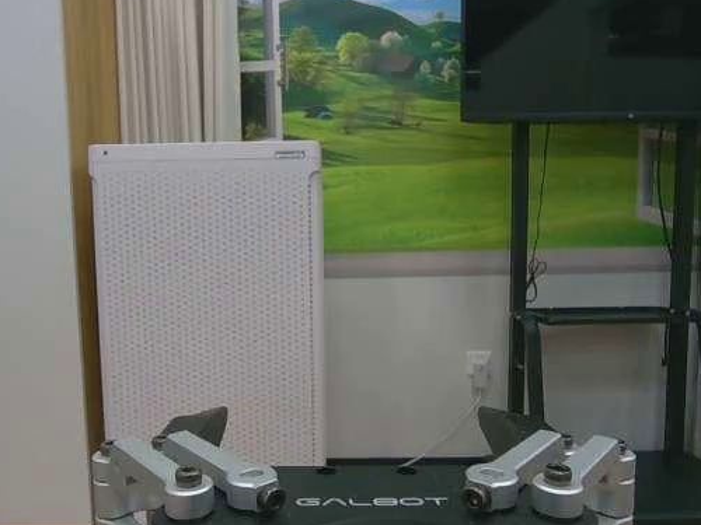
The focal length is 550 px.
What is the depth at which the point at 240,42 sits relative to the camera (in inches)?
70.65

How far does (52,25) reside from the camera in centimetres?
129.6

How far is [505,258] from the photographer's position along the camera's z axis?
1.846m

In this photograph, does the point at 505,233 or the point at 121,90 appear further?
the point at 505,233

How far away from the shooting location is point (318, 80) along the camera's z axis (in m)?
1.805

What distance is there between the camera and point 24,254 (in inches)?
52.08

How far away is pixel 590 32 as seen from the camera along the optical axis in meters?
1.566

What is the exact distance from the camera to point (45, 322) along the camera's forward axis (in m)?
1.334

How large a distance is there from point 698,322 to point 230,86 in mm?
1549

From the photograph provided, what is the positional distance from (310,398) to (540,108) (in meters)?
1.006

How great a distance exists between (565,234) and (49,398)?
1.604 m

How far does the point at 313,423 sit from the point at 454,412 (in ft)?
2.306

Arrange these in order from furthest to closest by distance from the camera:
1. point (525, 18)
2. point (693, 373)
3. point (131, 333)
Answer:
point (693, 373) > point (525, 18) > point (131, 333)

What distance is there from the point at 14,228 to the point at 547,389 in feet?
5.451

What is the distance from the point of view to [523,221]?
170.2 centimetres

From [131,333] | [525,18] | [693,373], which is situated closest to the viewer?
[131,333]

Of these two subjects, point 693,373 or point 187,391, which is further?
point 693,373

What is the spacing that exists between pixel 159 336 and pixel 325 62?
1029mm

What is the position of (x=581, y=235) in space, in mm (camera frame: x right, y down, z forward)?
(750, -84, 1844)

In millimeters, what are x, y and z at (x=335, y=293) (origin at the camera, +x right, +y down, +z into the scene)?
(-51, 105, 1841)

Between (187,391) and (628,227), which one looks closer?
(187,391)

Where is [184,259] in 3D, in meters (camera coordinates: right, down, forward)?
(-0.397, -0.006, 1.306)

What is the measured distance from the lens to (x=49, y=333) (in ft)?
4.382
